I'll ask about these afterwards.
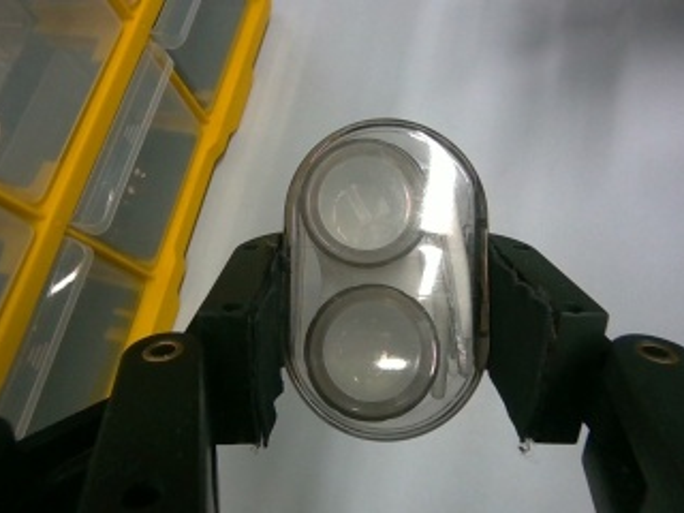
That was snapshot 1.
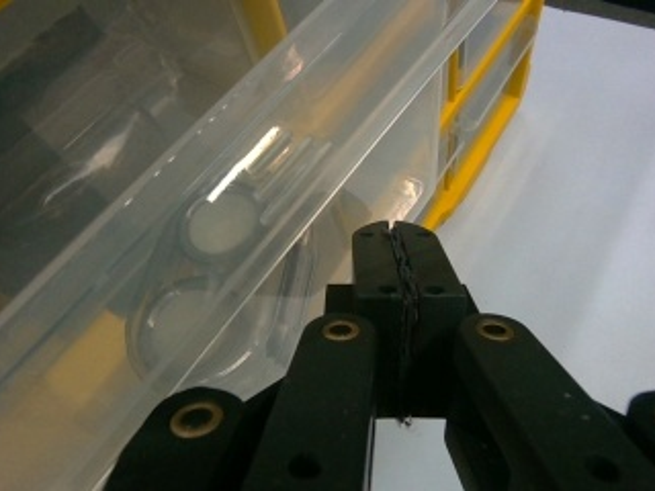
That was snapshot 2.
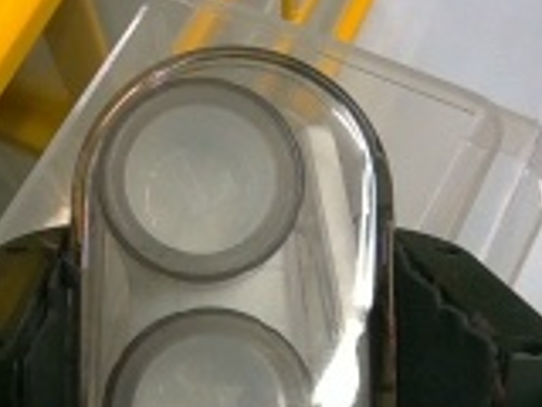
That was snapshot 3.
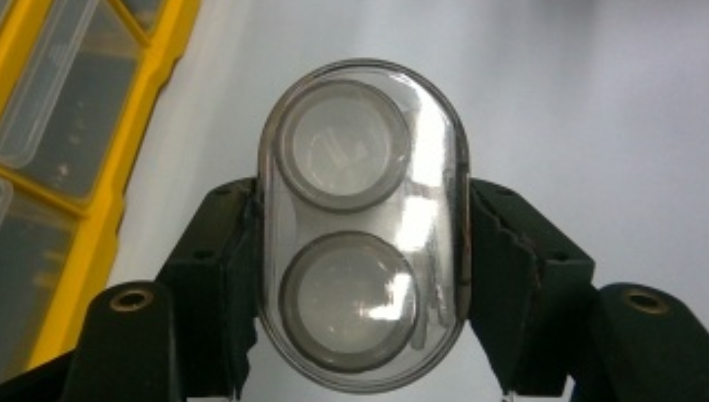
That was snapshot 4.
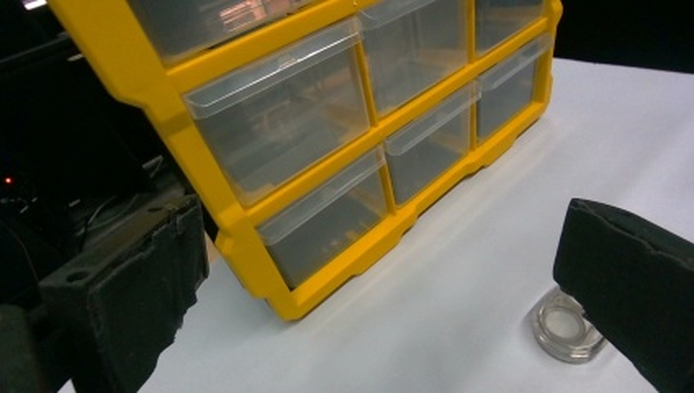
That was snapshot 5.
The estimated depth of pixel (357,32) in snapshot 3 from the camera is 48.7 cm.
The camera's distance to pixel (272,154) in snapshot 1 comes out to 35.2 cm.
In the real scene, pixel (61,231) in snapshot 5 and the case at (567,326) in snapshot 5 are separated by 181.4 cm, point to point.
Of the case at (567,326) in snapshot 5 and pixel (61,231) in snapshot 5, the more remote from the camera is pixel (61,231) in snapshot 5.
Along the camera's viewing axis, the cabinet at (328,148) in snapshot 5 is 25.5 cm out.
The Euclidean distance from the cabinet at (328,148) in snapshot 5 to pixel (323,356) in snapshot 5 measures 15.9 cm.
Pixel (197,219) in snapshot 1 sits 34.3 cm from the camera.
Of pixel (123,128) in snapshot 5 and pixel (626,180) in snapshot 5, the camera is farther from pixel (123,128) in snapshot 5.
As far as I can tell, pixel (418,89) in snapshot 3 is 12.3 cm from the camera.
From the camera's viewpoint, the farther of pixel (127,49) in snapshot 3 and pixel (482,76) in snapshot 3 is pixel (482,76) in snapshot 3.
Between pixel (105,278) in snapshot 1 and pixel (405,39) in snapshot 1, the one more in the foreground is pixel (105,278) in snapshot 1.
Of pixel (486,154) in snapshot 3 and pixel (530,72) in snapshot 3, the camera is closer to pixel (486,154) in snapshot 3.
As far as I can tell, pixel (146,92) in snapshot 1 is 26.1 cm from the camera.
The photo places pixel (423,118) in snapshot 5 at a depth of 29.9 cm.
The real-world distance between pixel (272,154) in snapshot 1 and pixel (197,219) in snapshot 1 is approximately 7.4 cm.
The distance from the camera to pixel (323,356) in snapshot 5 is 27.3 cm.
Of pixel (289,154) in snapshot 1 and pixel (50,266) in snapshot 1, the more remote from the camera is pixel (289,154) in snapshot 1.
